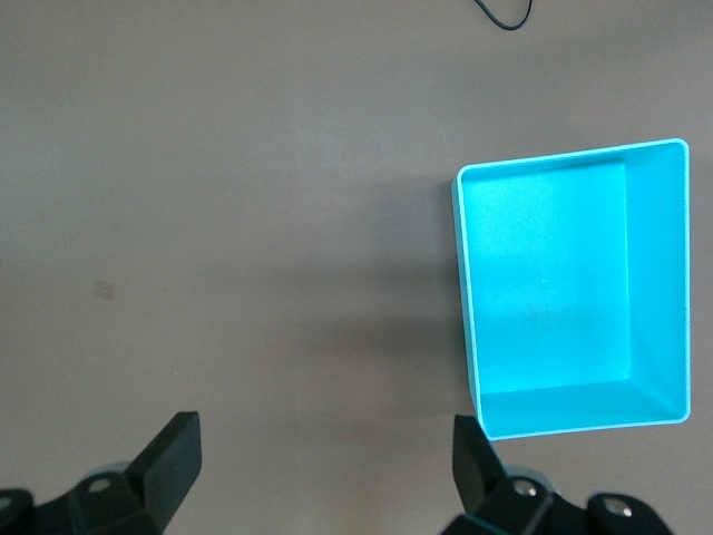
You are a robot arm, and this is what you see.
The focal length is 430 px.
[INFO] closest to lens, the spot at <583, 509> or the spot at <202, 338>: The spot at <583, 509>
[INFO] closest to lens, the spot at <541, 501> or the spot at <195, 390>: The spot at <541, 501>
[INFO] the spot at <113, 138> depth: 57.6cm
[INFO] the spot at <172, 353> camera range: 62.0cm
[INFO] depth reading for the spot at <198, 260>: 59.6cm
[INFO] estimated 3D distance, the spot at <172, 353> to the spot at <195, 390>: 6.4cm
